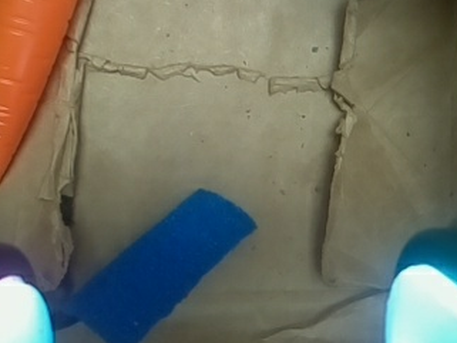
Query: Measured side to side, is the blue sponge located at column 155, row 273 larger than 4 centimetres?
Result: no
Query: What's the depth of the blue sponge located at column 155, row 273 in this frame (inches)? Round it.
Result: about 7 inches
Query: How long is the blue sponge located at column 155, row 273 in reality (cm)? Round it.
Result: about 7 centimetres
